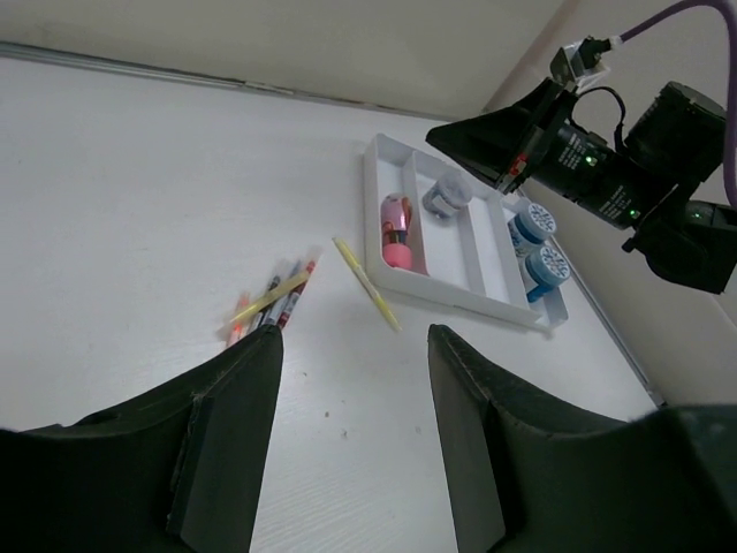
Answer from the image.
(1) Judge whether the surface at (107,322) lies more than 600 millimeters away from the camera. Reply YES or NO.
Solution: NO.
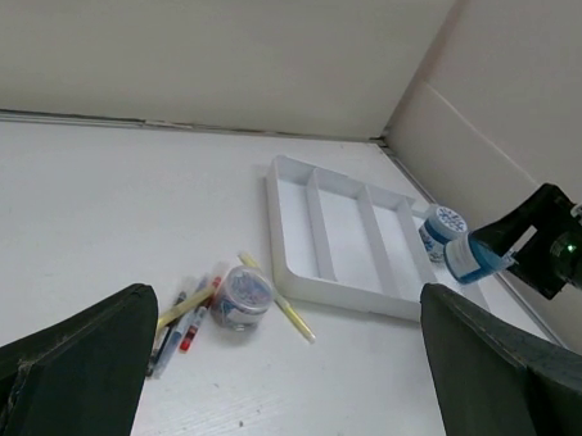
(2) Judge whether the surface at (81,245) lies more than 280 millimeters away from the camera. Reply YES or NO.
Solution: YES.
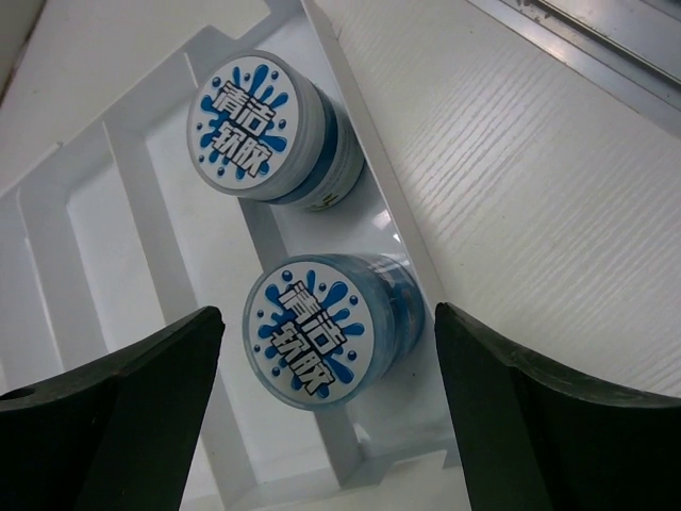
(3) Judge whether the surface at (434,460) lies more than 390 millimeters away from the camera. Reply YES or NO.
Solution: NO.
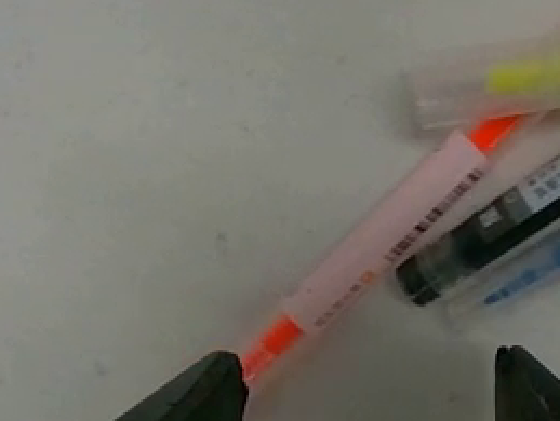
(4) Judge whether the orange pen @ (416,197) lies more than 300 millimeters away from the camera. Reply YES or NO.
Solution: NO.
